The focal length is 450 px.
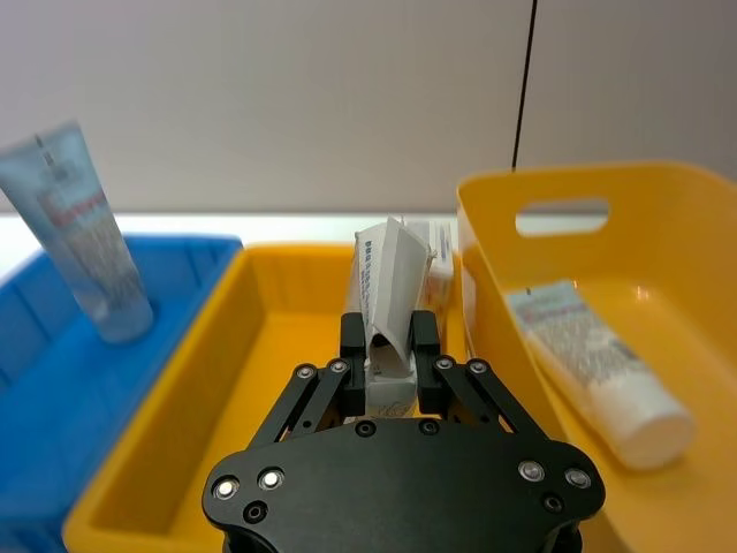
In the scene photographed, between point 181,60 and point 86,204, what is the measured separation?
0.22 meters

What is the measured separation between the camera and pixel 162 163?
525 millimetres

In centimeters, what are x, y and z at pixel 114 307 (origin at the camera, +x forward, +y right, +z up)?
(35.0, -19.9, -2.6)

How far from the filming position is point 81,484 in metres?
0.21

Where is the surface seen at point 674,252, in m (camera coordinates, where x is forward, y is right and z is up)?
(0.358, 0.243, 0.017)

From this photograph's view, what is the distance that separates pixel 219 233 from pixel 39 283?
19.2 cm

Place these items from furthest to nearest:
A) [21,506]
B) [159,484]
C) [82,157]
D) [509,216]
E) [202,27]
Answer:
[202,27]
[509,216]
[82,157]
[159,484]
[21,506]

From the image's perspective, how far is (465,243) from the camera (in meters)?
0.30

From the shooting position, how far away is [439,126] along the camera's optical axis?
1.529ft

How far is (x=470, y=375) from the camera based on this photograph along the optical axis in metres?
0.15

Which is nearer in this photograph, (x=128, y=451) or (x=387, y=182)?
(x=128, y=451)

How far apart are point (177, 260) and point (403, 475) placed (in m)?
0.34

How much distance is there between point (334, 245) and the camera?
35.8 cm

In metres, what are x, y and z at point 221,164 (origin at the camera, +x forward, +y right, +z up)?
(0.519, -0.171, 0.127)

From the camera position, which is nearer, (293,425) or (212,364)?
(293,425)

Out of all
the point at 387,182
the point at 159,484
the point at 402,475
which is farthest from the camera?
the point at 387,182

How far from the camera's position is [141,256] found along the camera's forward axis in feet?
1.29

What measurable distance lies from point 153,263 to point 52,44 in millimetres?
263

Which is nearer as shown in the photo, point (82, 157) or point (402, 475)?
point (402, 475)

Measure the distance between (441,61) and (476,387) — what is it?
1.208ft

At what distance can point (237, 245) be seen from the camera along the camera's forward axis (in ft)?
1.22

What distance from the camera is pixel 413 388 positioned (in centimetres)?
16.4

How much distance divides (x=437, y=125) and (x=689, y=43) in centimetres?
22.9
